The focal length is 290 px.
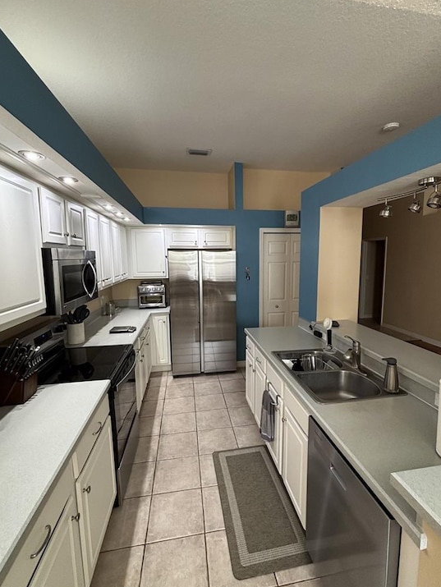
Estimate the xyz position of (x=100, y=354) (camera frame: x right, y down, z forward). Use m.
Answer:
(-0.94, 0.48, 2.32)

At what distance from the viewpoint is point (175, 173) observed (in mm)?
4384

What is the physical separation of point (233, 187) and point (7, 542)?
4.01 metres

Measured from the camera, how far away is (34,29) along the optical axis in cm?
158

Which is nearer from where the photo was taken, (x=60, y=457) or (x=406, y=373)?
(x=60, y=457)

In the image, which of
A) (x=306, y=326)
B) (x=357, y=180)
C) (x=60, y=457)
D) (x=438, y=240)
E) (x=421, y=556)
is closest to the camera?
(x=421, y=556)

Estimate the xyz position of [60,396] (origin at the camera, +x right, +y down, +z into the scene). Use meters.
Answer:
(-0.87, 0.56, 1.63)

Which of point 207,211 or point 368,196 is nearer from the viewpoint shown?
point 368,196

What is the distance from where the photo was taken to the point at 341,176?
7.36ft

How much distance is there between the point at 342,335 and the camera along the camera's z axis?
2302 millimetres

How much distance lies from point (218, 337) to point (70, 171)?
2785 mm

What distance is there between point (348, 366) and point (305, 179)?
3449mm

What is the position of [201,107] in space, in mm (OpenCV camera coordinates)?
(-147, -1518, 2341)

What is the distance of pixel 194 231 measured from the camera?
4.04 metres

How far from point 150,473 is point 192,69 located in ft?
9.51

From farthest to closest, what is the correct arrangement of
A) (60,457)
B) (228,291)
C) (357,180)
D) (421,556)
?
(228,291)
(357,180)
(60,457)
(421,556)

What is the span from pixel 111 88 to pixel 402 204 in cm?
587

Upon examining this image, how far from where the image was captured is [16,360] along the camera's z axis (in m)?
1.53

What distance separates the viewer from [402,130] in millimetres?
2675

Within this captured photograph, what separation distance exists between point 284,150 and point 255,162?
1.98 ft

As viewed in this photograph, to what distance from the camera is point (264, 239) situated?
416 cm

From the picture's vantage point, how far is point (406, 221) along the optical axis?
5823mm
